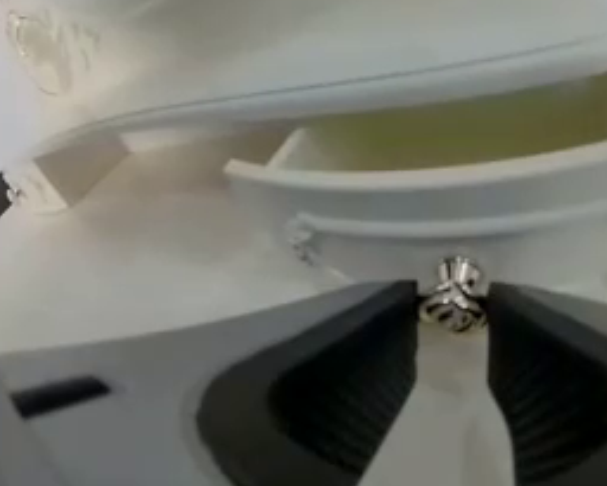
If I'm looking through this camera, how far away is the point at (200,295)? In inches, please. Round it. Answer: 9
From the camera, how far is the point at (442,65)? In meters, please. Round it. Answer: 0.10
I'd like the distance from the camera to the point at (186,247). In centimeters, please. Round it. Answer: 28
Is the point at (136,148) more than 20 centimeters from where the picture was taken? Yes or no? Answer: yes
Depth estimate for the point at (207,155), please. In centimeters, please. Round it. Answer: 36
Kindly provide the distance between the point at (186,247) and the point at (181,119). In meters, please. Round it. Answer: 0.11
